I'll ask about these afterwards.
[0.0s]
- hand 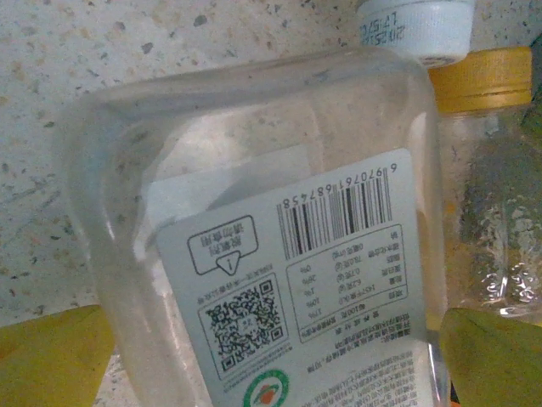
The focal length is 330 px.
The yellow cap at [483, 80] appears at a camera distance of 0.100 meters.
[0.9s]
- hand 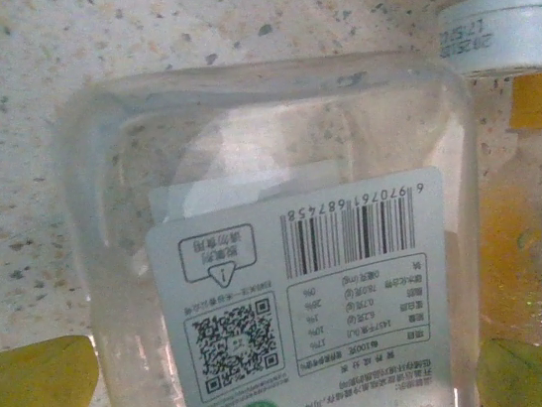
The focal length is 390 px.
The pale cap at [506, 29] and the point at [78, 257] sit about 0.126 meters from each other.
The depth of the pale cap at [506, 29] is 0.090 meters.
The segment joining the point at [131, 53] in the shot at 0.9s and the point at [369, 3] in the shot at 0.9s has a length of 0.075 meters.
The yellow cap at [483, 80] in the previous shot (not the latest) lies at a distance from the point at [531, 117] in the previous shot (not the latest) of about 0.066 meters.
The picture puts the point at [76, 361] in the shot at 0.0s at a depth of 0.078 meters.
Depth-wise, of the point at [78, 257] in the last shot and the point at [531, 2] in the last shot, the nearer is the point at [531, 2] in the last shot.
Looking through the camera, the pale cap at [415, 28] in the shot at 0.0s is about 0.084 meters away.
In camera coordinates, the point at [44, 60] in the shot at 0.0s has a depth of 0.090 meters.
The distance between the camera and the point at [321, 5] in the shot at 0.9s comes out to 0.120 meters.
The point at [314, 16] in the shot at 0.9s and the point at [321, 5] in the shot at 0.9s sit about 0.004 meters from each other.
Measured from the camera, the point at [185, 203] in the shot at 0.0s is 0.064 meters away.
